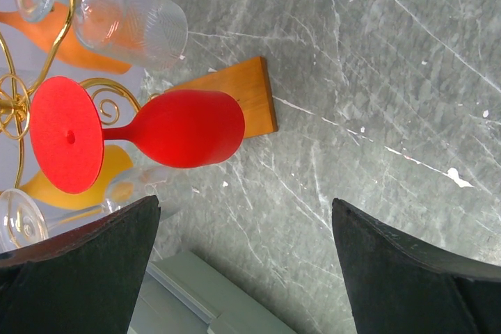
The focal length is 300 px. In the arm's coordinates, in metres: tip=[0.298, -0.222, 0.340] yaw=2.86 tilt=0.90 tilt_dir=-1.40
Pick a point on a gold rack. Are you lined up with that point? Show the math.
Gold rack: pixel (10, 104)
Spot straight below the gripper: (361, 160)
Error right in the picture: about -0.237 m
Error up in the picture: about 0.059 m
Picture right, in the arm's axes = (cos(yaw), sin(yaw)) = (cos(2.86), sin(2.86)) = (-0.961, 0.278)
Picture up, in the arm's axes = (-sin(yaw), cos(yaw)) = (-0.278, -0.961)
Move = error right * picture right + error up * picture up = -0.237 * (-0.961, 0.278) + 0.059 * (-0.278, -0.961) = (0.211, -0.123) m
New position = tip + move = (0.298, -0.222) + (0.211, -0.123) = (0.509, -0.345) m
Length of the move = sqrt(0.211^2 + (-0.123)^2) = 0.244 m
Lined up (within 0.02 m)? 0.244 >= 0.02, so no
